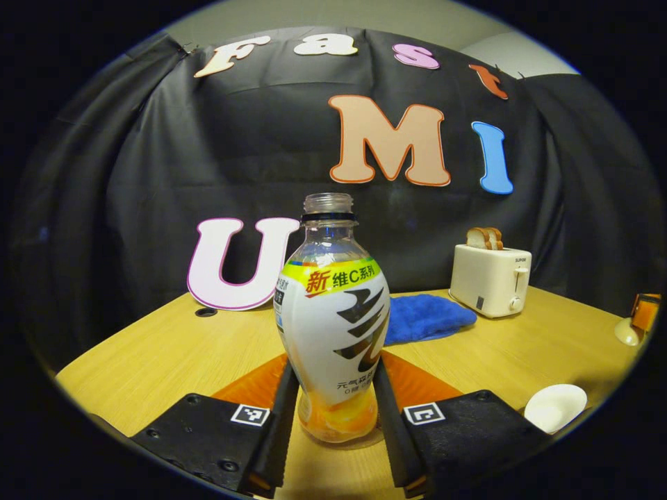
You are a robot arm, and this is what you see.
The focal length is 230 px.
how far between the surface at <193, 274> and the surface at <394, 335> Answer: 50.5 cm
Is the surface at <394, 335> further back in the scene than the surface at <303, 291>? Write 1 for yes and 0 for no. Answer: 1
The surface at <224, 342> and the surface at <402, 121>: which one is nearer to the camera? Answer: The surface at <224, 342>
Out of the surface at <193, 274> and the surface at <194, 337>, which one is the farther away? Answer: The surface at <193, 274>
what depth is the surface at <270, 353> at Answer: 29.9 cm
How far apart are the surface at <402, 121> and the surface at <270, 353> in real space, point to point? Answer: 73.0 cm
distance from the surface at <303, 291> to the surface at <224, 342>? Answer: 33.5 cm
